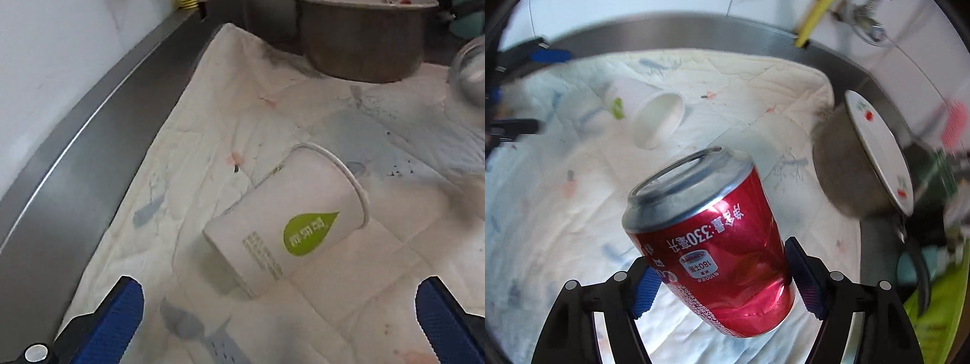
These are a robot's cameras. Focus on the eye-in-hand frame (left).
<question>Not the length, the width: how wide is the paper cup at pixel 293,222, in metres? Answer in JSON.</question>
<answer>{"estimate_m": 0.052}</answer>
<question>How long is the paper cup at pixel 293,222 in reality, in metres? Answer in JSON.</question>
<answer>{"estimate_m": 0.085}</answer>
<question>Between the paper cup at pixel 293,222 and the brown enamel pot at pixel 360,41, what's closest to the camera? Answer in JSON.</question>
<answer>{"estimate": "paper cup"}</answer>
